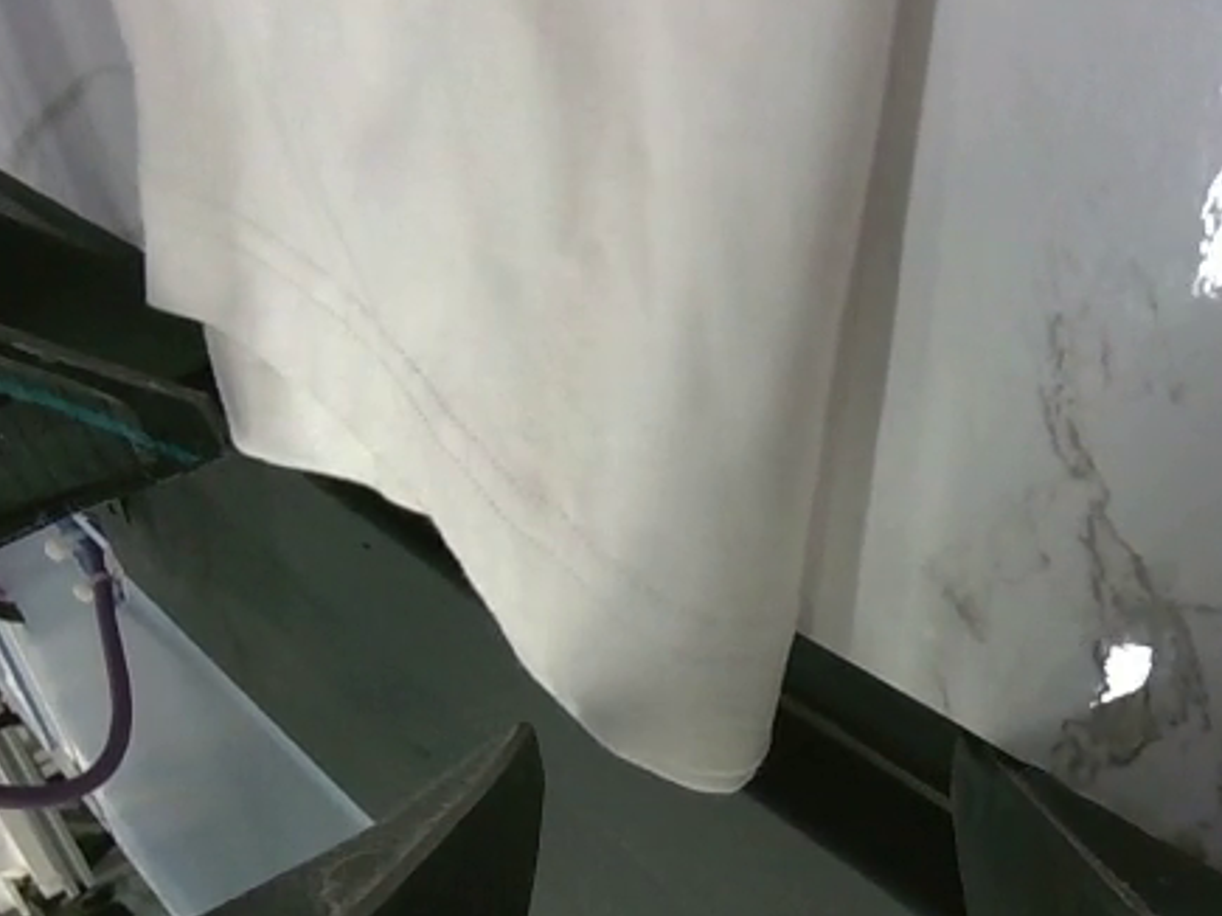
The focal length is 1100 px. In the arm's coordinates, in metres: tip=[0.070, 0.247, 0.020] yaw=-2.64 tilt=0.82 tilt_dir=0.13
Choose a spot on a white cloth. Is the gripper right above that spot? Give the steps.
White cloth: pixel (504, 195)
Where the gripper would land: (758, 748)
Gap right in the image ≈ -0.053 m
Gap up in the image ≈ 0.063 m
Image right, in the arm's axes = (cos(yaw), sin(yaw)) = (cos(-2.64), sin(-2.64)) = (-0.877, -0.481)
Image up, in the arm's axes = (-sin(yaw), cos(yaw)) = (0.481, -0.877)
Move = gap right · image right + gap up · image up = -0.053 · (-0.877, -0.481) + 0.063 · (0.481, -0.877) = (0.077, -0.030) m
New position = tip + move = (0.070, 0.247) + (0.077, -0.030) = (0.147, 0.217) m
Distance to move = √(0.077² + (-0.030)²) = 0.083 m
Lined up (within 0.02 m)? 0.083 ≥ 0.02, so no
